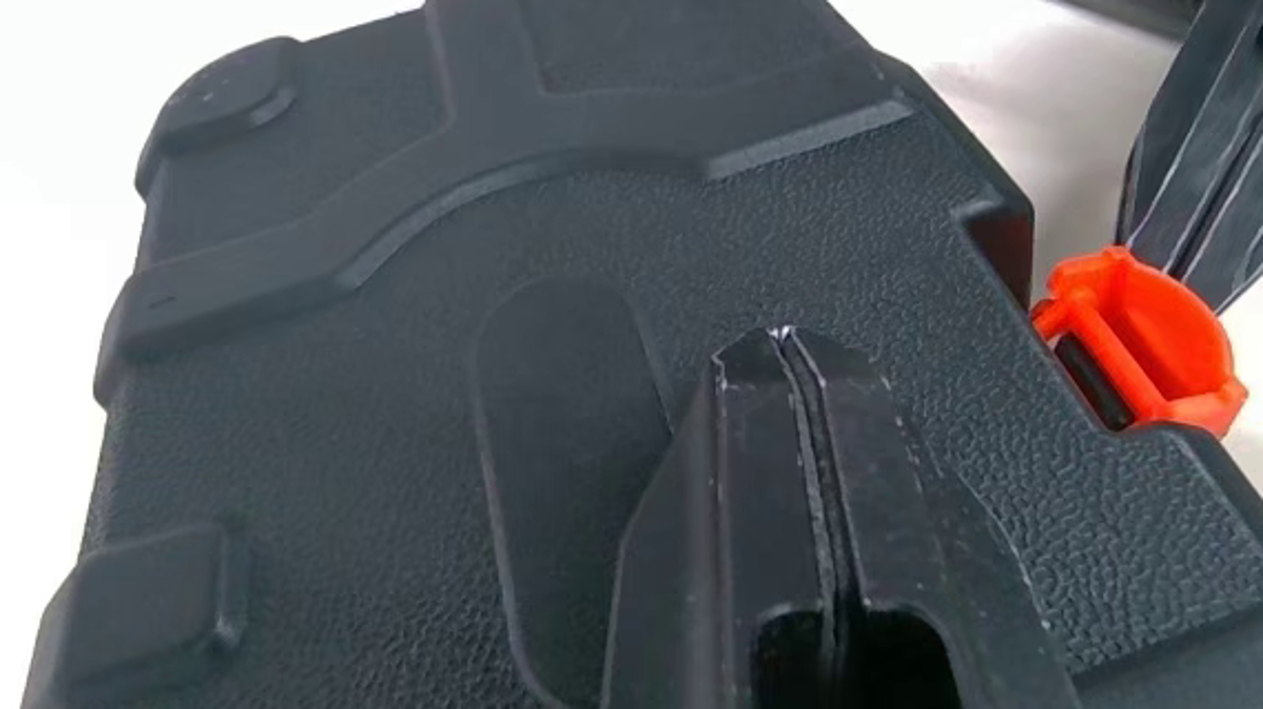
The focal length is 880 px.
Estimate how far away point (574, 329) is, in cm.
11.0
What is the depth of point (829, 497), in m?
0.067
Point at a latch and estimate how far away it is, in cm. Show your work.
Location: (1135, 342)
Opposite edges: (1058, 264), (1234, 418)
Size in the image = √((1234 - 1058)² + (418 - 264)²) = 234 px
True size ≈ 2.8 cm
Depth = focal length · true size / size in the image = 880 · 2.8 / 234 = 10.5 cm
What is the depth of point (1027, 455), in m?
0.092
